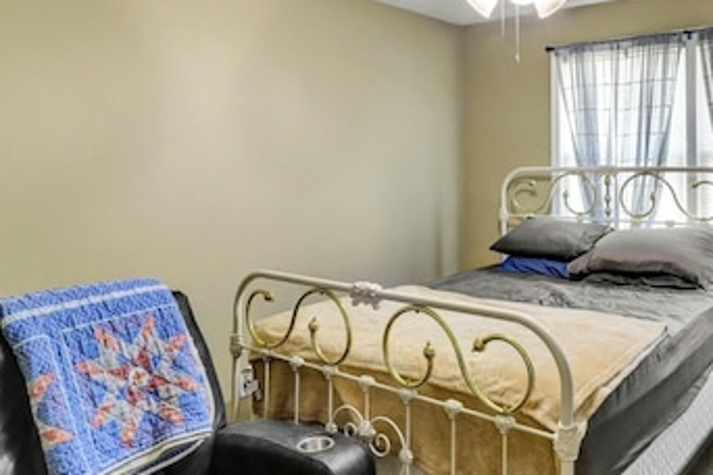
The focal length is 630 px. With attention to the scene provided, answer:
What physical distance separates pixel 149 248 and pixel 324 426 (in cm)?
134

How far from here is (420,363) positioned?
2041 mm

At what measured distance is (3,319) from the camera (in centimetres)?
182

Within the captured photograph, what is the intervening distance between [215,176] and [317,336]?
4.28 ft

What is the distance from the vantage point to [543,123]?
13.8 ft

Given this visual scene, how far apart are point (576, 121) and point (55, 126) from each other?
9.76ft

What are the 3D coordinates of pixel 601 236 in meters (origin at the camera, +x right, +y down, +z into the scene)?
(1.42, -0.01, 3.49)

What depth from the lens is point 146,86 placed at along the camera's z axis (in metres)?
2.98

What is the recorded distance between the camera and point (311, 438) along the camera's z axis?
1945mm

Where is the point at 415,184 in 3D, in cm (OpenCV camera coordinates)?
(43, -38, 431)

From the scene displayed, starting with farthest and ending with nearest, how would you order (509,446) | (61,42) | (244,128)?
(244,128), (61,42), (509,446)

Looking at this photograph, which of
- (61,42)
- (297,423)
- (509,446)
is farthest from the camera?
(61,42)

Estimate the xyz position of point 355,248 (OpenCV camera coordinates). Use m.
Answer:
(0.01, 0.06, 3.96)

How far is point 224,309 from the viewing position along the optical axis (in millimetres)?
3387

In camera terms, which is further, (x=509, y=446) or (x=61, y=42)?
(x=61, y=42)

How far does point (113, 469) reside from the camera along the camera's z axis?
1837 millimetres

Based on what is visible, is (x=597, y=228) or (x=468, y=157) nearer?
(x=597, y=228)

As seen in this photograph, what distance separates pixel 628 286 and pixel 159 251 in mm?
2308

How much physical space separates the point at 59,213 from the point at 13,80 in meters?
0.56

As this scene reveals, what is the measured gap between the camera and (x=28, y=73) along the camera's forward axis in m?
2.66

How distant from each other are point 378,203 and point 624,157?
5.24ft

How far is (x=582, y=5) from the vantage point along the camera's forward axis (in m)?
3.88
